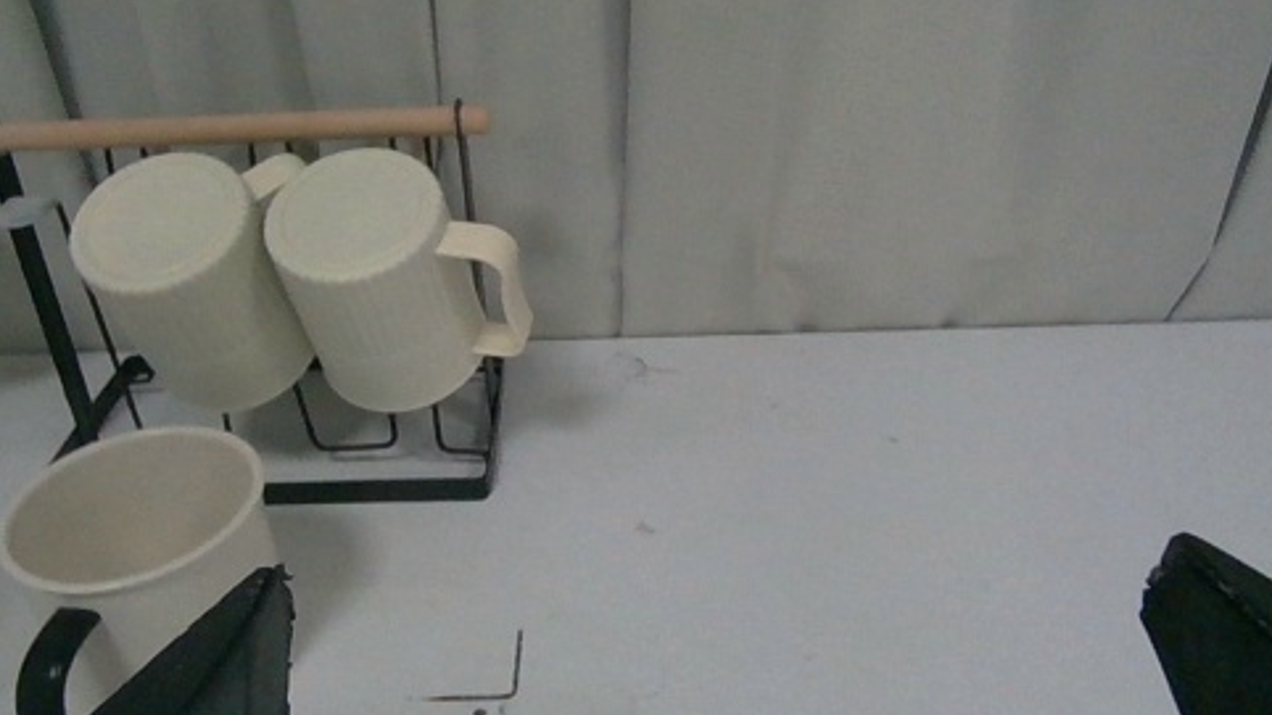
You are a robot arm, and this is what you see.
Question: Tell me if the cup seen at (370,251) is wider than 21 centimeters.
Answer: no

